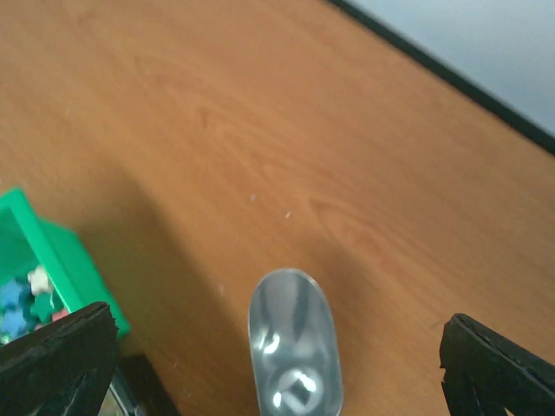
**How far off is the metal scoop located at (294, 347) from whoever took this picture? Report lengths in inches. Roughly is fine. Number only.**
9

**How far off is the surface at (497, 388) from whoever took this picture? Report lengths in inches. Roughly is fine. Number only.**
3

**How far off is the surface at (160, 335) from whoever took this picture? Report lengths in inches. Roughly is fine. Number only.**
11

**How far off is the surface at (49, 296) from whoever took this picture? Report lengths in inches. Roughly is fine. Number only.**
10

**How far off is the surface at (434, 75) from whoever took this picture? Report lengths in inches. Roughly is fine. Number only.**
14

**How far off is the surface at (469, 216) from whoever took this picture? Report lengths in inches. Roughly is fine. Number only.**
12

